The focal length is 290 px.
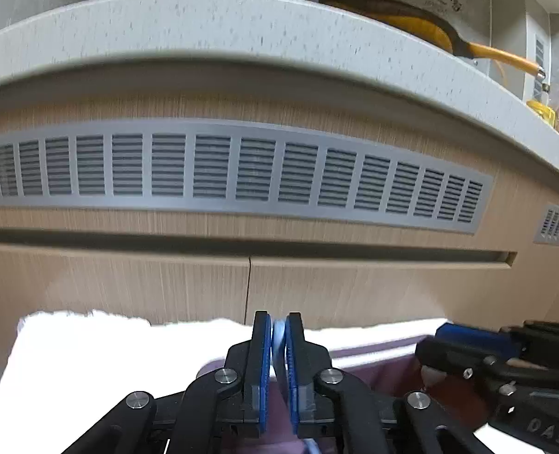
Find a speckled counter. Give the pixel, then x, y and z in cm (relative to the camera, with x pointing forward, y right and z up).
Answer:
(182, 37), at (16.6, -7.0, 14.0)

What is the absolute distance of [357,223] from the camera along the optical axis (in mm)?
285

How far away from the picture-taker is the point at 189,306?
295 millimetres

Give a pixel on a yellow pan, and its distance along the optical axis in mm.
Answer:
(413,23), 354 mm

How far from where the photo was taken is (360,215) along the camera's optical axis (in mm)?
281

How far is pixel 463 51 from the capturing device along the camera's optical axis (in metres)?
0.404

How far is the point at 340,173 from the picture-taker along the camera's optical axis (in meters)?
0.259

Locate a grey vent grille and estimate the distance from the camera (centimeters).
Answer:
(237, 172), 24.3 centimeters

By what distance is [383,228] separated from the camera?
293 mm

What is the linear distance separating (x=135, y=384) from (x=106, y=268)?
0.124 meters

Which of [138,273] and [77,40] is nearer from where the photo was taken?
[77,40]

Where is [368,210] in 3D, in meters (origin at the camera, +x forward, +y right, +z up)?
(0.280, 0.091, 0.018)

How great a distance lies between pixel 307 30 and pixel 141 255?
0.256 m

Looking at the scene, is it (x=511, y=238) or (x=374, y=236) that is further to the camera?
(x=511, y=238)

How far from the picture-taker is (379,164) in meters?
0.261

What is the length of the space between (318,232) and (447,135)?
17.8 centimetres

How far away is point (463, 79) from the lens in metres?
0.208

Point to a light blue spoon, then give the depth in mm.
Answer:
(279,338), 113 mm

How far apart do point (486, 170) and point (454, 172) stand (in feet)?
0.203

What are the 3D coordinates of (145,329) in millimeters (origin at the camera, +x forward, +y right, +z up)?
(280, -151, -114)

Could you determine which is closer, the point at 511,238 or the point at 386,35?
the point at 386,35
